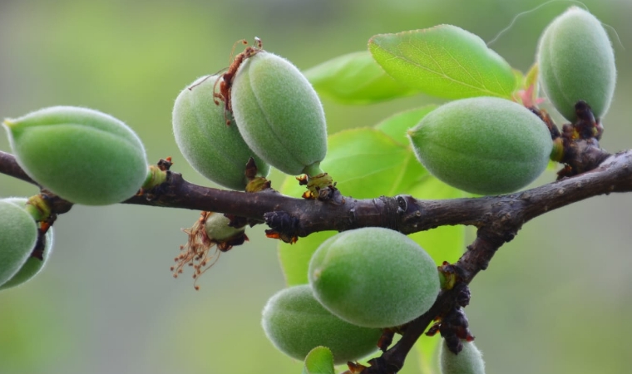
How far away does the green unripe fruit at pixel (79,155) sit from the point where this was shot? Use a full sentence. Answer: The green unripe fruit at pixel (79,155) is at a depth of 11.7 centimeters.
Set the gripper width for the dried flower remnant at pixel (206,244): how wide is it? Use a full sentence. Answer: From the image, the width of the dried flower remnant at pixel (206,244) is estimated at 0.6 centimeters.
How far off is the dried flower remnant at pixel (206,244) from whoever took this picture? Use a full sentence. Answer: The camera is separated from the dried flower remnant at pixel (206,244) by 14.4 centimeters.
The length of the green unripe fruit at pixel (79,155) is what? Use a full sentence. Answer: The true length of the green unripe fruit at pixel (79,155), not its pixel size, is 1.8 centimeters.
